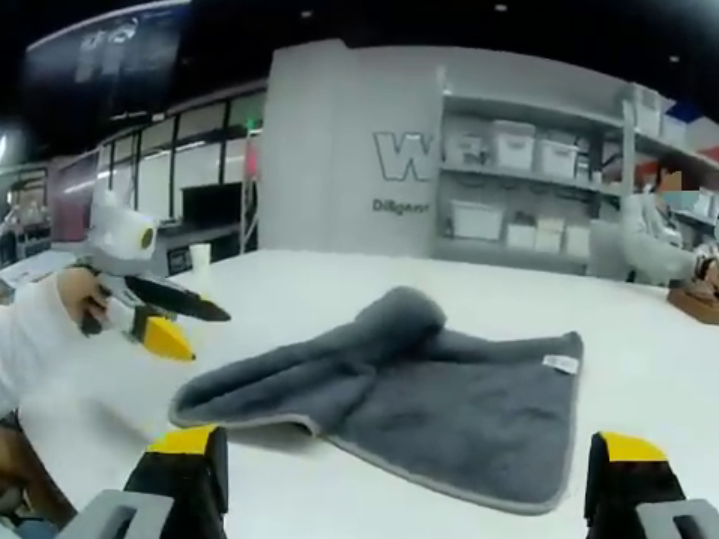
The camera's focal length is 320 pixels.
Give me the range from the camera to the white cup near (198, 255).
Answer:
0.90 m
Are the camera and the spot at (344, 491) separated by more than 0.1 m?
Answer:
yes
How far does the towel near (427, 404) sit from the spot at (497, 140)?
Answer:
2.08 m
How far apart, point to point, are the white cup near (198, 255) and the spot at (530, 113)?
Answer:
2.45 m
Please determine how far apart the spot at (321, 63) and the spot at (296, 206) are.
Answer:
1.43 m
